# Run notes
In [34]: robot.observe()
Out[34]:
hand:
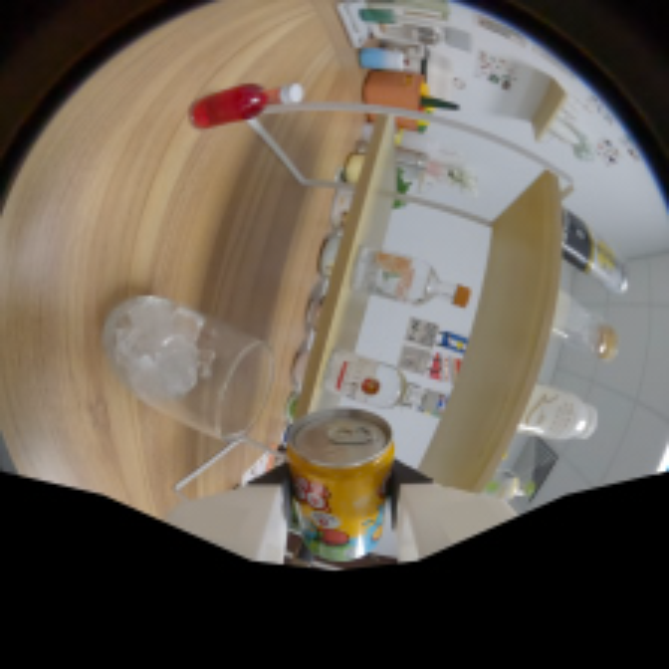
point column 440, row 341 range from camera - 190.2 centimetres
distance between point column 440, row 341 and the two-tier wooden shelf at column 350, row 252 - 190.3 centimetres
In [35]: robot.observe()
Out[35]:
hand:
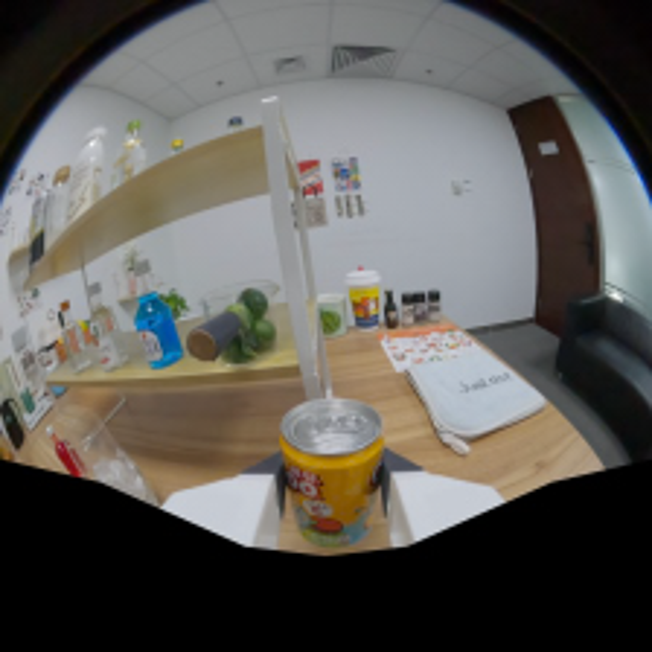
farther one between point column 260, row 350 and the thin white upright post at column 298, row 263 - point column 260, row 350
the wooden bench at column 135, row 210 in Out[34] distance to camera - 13.7 centimetres
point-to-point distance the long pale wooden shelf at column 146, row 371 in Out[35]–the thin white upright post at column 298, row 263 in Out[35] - 17.8 centimetres
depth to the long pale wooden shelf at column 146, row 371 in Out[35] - 19.5 centimetres
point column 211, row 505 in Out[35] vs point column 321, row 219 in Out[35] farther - point column 321, row 219 in Out[35]
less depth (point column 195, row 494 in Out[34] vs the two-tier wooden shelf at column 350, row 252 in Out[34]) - the two-tier wooden shelf at column 350, row 252 in Out[34]
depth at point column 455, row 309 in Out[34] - 185.4 centimetres
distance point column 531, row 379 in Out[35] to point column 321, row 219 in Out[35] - 196.6 centimetres
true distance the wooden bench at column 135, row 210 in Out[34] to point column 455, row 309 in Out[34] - 203.2 centimetres
